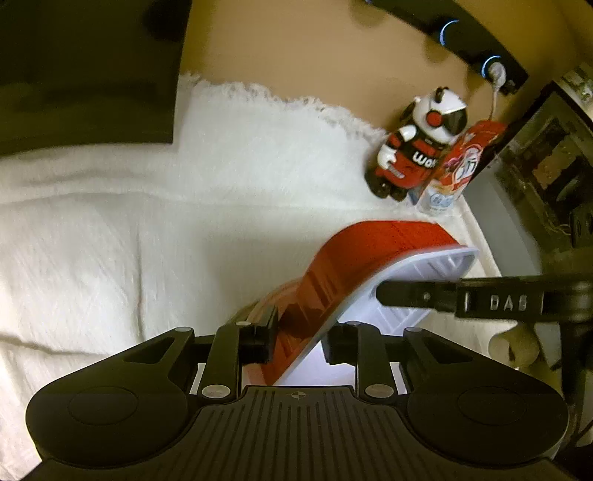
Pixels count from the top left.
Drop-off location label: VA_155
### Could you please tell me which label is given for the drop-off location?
VA_155

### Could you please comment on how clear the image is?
The image is reasonably clear, though a little soft and grainy.

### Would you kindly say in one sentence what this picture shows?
It shows a black gripper at a curved red and pale object above a white cloth, with a small figurine and other items near the far edge.

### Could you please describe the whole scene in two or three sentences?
A black gripper reaches in from the bottom of the view, in front of a curved object that is red on one side and pale on the other, over a surface covered with a white, fringed cloth. Near the top right, a figurine in red, white and black stands beside a small red and white package, with a black power strip behind them. A dark panel fills the top left corner, and a black bar with pale lettering comes in from the right.

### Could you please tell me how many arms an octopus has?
Eight arms

### which is deeper the point at (460,163) or the spot at (106,77)
Tell me briefly.
The point at (460,163) is the farther one.

